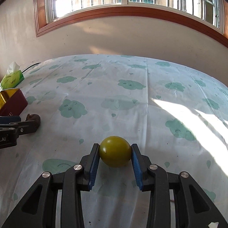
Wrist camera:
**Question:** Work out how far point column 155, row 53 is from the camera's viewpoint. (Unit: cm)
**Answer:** 53.6 centimeters from the camera.

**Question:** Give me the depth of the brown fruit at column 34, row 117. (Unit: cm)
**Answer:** I'd estimate 15.7 centimeters.

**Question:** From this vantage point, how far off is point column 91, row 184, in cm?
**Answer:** Around 6.6 centimeters.

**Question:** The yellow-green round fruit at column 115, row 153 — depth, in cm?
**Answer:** I'd say 9.9 centimeters.

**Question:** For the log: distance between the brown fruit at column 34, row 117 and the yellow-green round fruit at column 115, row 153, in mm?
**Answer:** That's roughly 160 millimeters.

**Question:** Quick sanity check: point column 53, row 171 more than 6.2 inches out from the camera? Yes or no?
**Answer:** no

